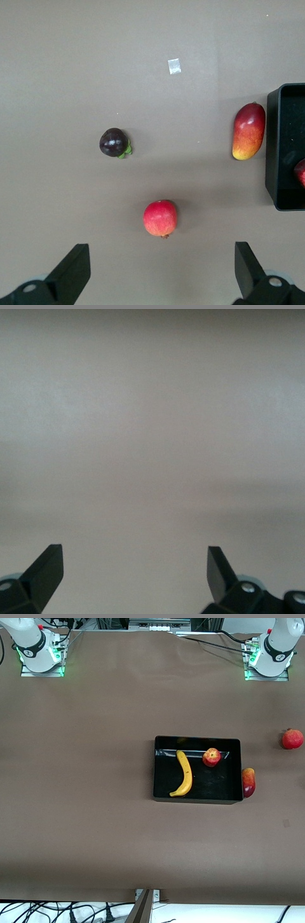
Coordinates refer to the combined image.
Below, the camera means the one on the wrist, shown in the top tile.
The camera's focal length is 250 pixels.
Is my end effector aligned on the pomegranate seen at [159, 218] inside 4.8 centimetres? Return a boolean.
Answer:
false
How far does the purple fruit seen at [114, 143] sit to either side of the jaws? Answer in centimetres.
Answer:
12.6 centimetres left
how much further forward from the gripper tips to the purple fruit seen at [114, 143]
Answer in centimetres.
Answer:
roughly 35.5 centimetres
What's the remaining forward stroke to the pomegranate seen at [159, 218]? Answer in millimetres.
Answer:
roughly 354 millimetres
